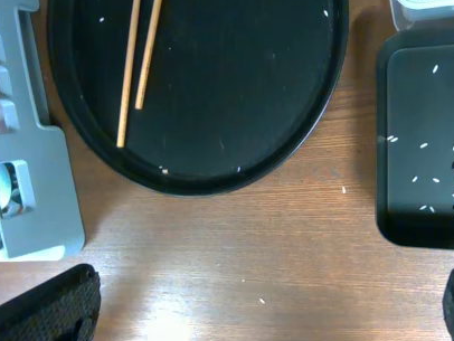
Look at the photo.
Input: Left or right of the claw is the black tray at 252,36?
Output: left
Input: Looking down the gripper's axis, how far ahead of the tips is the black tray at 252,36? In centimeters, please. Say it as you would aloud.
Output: thirty-three centimetres
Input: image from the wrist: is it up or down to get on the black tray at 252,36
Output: up
